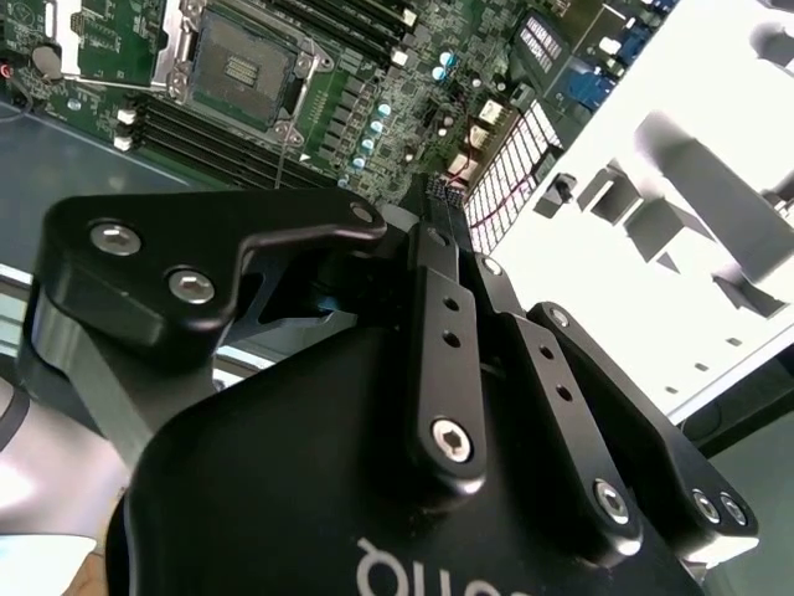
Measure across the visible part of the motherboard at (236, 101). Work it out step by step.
Physical size: about 31.9 cm
Opposite edges: (34, 101), (509, 101)
Size in the image = 509 - 34 = 475 px
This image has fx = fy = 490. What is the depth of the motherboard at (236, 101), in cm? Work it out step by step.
Depth = focal length * physical size / size in the image = 490 * 31.9 / 475 = 32.9 cm
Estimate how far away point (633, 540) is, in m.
0.069
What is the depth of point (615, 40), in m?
0.195
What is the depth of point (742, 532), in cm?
8.8
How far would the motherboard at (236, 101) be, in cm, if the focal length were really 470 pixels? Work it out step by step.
Depth = focal length * physical size / size in the image = 470 * 31.9 / 475 = 31.6 cm
